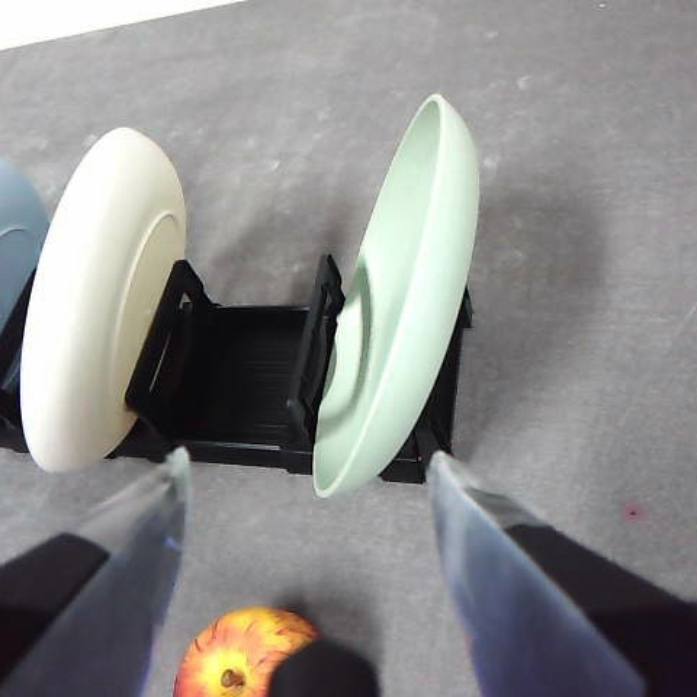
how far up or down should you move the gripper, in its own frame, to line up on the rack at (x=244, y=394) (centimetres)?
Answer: 11.8 centimeters down
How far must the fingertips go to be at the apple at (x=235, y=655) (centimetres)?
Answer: About 19.6 centimeters
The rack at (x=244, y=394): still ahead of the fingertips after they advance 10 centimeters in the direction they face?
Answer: Yes
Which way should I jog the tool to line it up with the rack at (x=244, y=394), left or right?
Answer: Left
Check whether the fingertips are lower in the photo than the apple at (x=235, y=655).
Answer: No
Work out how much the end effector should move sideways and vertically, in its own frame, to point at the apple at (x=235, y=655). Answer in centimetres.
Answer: 3.3 centimeters left, 16.1 centimeters down
